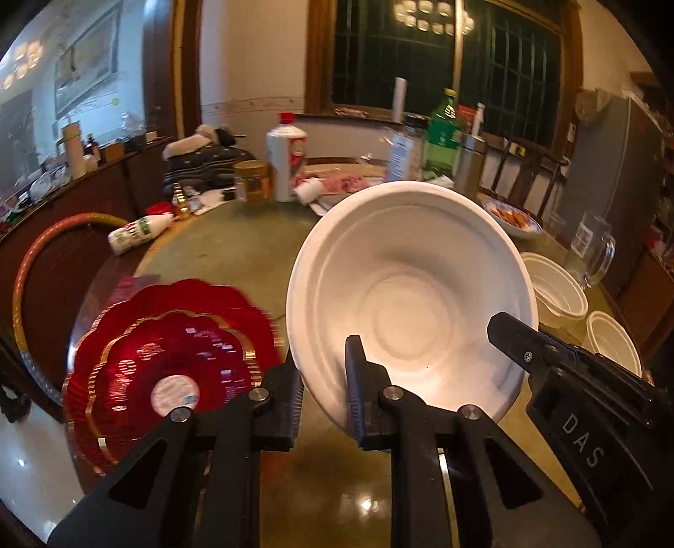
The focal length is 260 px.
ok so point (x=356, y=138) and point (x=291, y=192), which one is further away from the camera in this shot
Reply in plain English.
Of the two, point (x=356, y=138) and point (x=291, y=192), the farther is point (x=356, y=138).

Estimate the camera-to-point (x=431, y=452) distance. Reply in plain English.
The distance between the lens and point (x=431, y=452) is 51 mm.

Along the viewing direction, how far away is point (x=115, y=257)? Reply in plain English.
From the viewpoint of this photo, point (x=115, y=257) is 397 mm away.

